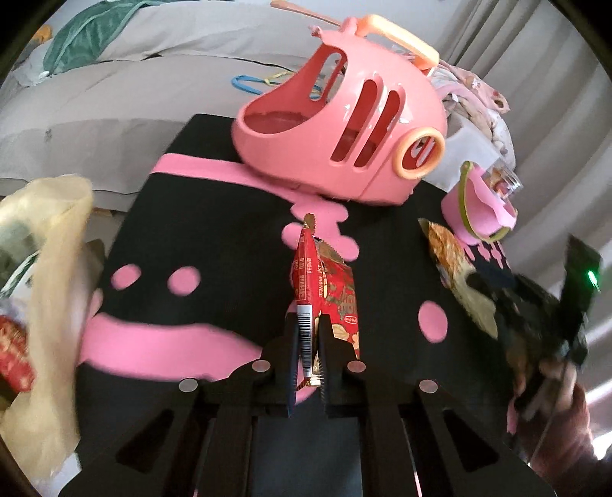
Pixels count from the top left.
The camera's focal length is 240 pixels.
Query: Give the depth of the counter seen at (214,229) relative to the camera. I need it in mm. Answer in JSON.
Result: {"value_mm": 168}
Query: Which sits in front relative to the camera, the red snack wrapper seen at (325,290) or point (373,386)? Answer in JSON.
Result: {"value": "point (373,386)"}
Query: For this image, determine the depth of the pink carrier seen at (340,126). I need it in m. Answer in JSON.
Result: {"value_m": 0.153}
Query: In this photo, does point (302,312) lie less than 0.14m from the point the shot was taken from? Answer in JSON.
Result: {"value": true}
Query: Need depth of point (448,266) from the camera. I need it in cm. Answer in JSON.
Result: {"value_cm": 22.3}
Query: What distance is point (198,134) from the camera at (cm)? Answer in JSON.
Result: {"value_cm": 22.0}
